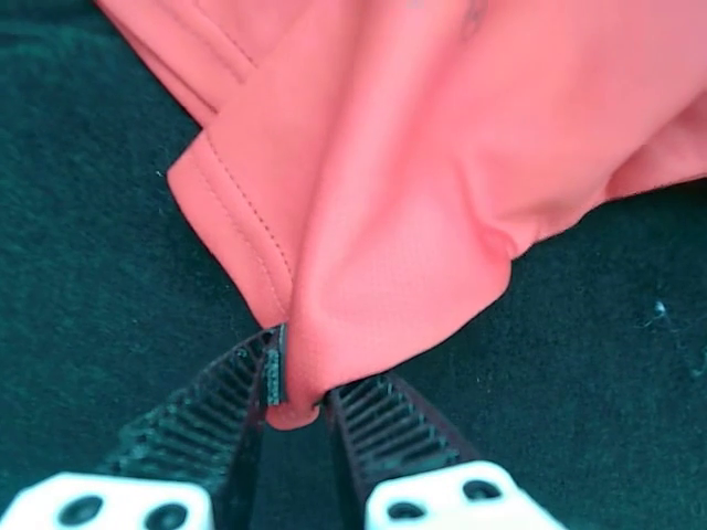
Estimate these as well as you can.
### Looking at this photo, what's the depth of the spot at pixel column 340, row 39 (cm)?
The depth is 12.8 centimeters.

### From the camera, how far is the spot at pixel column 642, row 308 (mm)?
I'd estimate 160 millimeters.

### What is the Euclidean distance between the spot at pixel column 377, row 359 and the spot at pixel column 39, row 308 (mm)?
My estimate is 121 millimeters.

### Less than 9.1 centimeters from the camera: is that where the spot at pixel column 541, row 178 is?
nope

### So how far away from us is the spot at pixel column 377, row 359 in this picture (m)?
0.113 meters.

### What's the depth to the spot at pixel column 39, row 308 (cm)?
Estimated at 16.7 centimeters.

